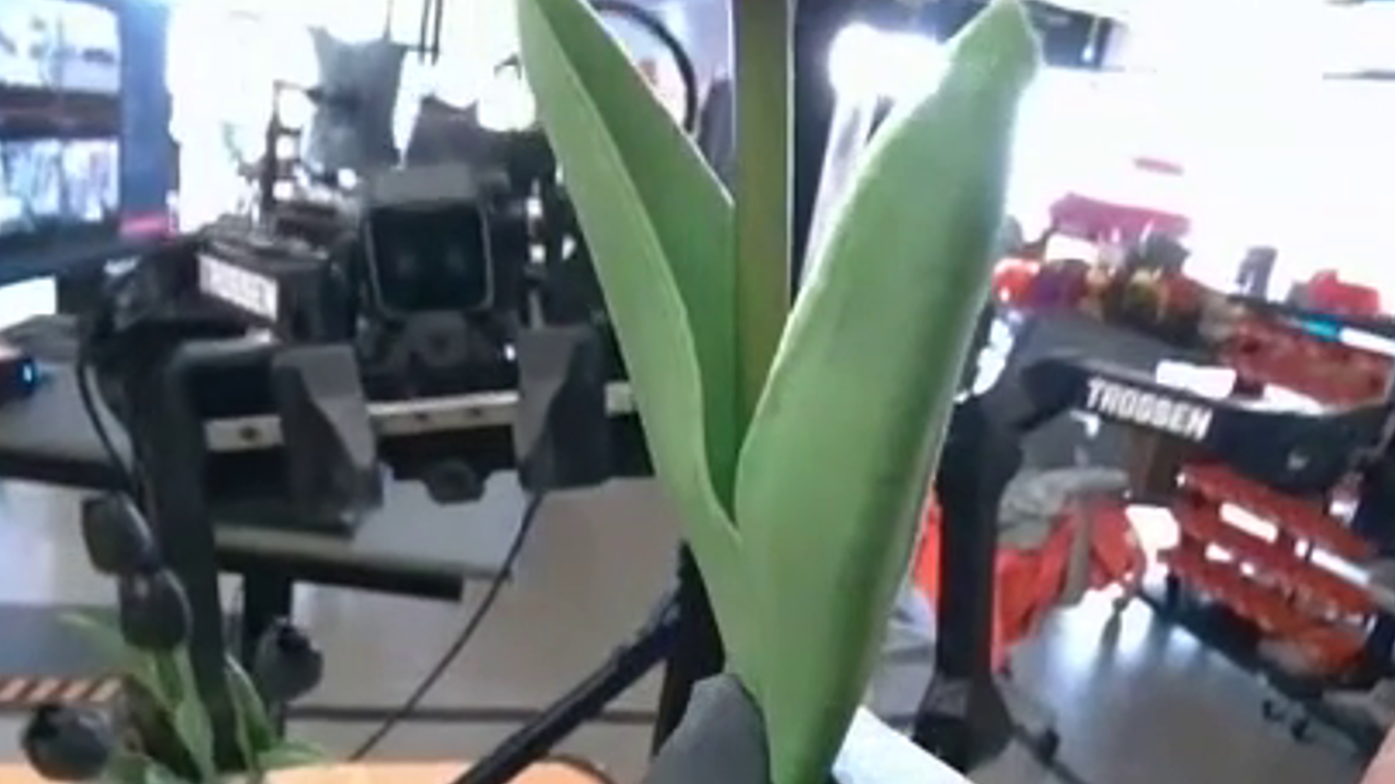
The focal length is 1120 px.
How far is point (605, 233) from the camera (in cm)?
10.0
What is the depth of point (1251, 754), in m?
3.25
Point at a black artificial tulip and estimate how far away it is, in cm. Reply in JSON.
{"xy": [63, 733], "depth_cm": 49.5}
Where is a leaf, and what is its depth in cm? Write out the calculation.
Pixel: (854, 409)
Opposite edges: (774, 367), (943, 417)
Span in the image = √((943 - 774)² + (417 - 367)²) = 176 px
Actual span ≈ 1.3 cm
Distance from the camera = focal length × actual span / span in the image = 1120 × 1.3 / 176 = 8.3 cm
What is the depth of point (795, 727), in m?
0.10
